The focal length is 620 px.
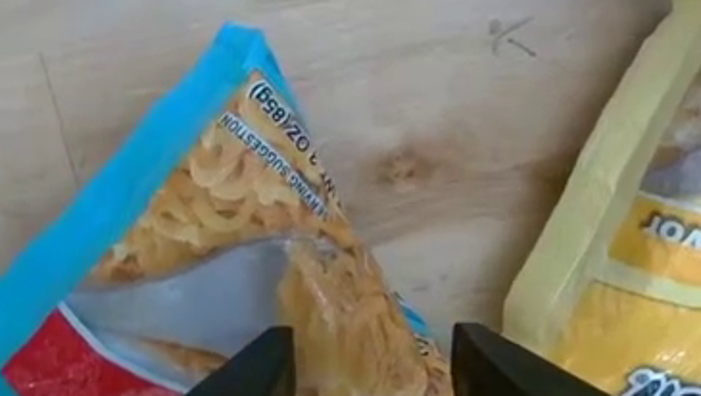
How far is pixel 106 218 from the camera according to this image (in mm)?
105

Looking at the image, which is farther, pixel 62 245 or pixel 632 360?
pixel 632 360

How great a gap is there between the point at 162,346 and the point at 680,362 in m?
0.113

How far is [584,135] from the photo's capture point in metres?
0.167

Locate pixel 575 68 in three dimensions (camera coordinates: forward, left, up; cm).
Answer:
(16.3, -5.6, 3.3)

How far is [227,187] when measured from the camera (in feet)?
0.352

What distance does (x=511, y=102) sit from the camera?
0.160 metres

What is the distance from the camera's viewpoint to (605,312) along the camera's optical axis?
0.140 m

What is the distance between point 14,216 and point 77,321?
0.043 m

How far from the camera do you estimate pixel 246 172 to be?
0.108 metres

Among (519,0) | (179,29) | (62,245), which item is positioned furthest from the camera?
(519,0)

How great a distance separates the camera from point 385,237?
0.510 ft

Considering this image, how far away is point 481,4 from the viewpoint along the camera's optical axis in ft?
0.504

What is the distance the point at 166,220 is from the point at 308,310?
29 millimetres

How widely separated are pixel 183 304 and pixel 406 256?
0.068 m

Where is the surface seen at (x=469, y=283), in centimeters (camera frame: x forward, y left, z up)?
(16.4, -3.1, -2.2)

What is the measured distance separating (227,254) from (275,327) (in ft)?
0.051

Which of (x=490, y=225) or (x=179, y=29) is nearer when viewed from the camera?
(x=179, y=29)

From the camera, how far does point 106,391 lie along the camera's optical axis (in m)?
0.100

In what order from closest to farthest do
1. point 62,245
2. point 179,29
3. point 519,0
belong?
point 62,245 < point 179,29 < point 519,0

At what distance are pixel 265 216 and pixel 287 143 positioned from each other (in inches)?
0.55

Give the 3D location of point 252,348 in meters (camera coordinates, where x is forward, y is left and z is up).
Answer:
(0.092, 0.015, -0.023)

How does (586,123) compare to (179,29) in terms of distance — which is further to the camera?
(586,123)
